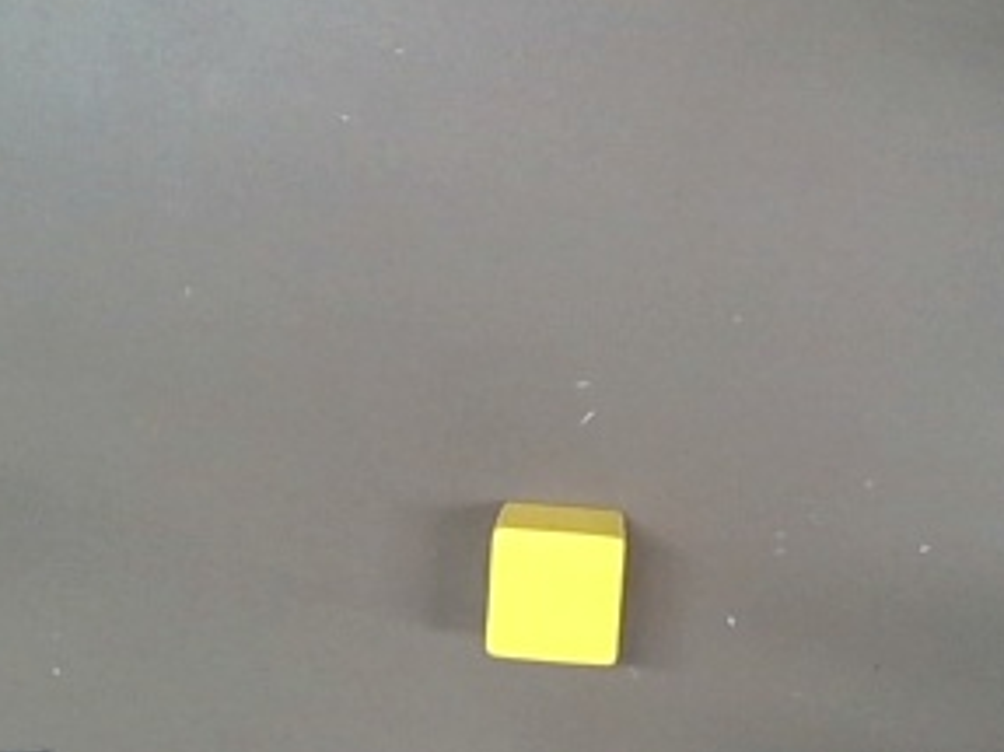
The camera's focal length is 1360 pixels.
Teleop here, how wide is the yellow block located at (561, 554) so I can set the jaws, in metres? approximately 0.049 metres
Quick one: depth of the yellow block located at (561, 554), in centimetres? approximately 50.9 centimetres
